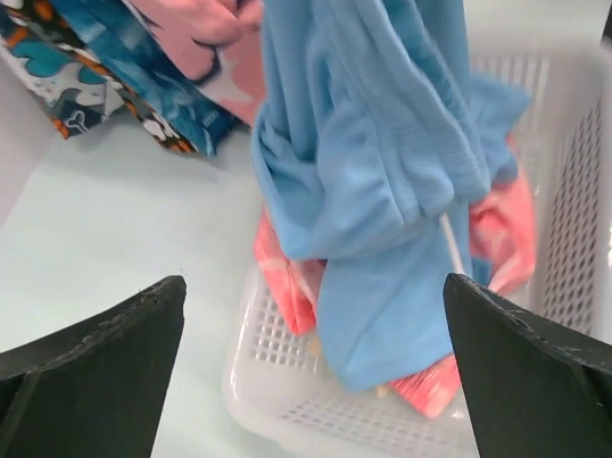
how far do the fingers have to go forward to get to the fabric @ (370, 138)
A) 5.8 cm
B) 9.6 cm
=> B) 9.6 cm
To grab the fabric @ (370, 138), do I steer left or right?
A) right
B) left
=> A) right
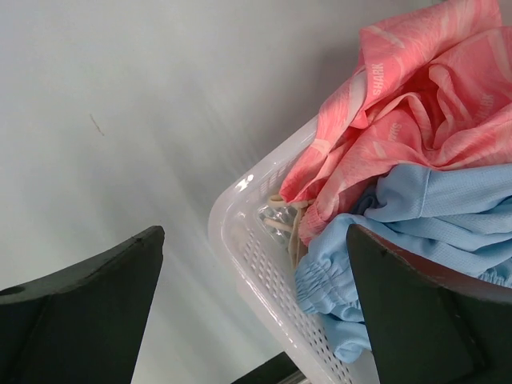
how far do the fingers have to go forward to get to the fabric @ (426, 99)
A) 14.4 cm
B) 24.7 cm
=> A) 14.4 cm
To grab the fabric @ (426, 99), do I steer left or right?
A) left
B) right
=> B) right
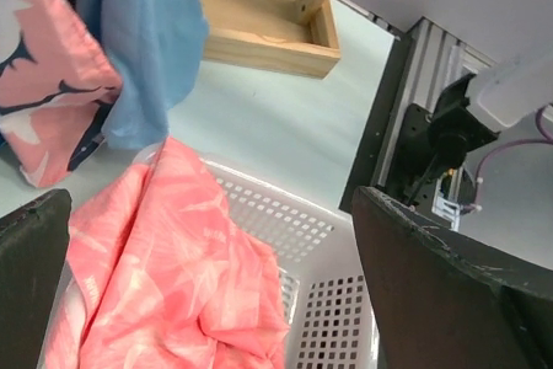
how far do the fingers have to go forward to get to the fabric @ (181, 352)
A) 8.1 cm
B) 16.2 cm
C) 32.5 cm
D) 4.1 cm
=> D) 4.1 cm
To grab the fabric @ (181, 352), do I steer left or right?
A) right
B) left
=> B) left
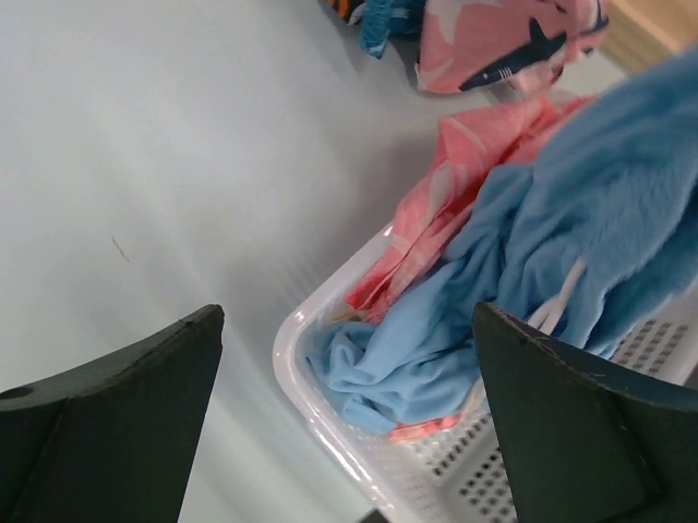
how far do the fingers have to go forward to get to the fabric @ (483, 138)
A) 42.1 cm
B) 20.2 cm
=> B) 20.2 cm
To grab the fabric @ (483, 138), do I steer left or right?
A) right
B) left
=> A) right
